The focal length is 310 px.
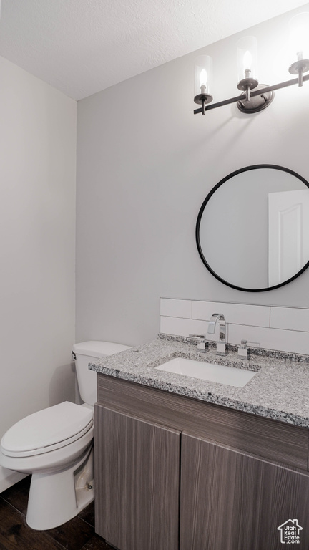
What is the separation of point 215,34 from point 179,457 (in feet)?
6.29

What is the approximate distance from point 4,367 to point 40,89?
1.71m

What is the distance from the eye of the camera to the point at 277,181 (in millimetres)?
1460

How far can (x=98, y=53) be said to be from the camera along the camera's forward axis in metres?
1.73

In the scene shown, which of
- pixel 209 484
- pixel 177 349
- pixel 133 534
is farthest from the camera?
pixel 177 349

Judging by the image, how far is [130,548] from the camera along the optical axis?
4.19 ft

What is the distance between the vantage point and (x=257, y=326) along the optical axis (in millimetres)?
1495

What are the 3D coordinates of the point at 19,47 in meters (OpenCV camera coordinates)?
(-0.72, -1.22, 1.68)

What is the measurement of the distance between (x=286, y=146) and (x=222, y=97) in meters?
0.44

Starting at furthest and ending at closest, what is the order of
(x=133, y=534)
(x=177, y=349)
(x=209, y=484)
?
(x=177, y=349) > (x=133, y=534) > (x=209, y=484)

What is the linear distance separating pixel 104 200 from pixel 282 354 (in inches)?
55.3

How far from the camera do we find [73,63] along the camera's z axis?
1814 mm

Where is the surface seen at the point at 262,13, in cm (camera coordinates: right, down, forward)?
(50, -120, 143)

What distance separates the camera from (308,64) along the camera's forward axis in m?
1.23

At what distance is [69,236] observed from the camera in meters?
2.19

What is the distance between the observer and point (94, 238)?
2131 millimetres

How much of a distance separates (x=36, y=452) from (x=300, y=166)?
5.67 ft

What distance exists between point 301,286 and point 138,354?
0.81m

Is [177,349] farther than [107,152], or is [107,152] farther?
[107,152]

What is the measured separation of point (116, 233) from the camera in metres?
2.02

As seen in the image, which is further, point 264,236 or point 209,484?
point 264,236

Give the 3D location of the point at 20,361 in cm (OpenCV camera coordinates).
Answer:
(-80, 52, 188)

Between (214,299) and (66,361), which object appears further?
(66,361)
